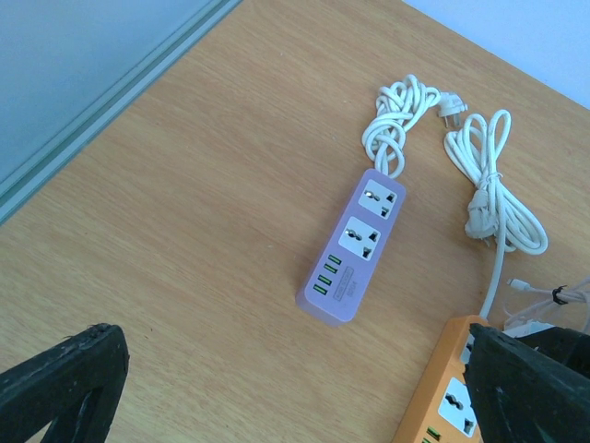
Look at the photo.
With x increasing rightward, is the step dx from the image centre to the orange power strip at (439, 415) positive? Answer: yes
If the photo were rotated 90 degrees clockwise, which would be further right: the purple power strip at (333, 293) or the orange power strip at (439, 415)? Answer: the purple power strip
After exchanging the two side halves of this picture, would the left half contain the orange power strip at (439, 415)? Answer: yes
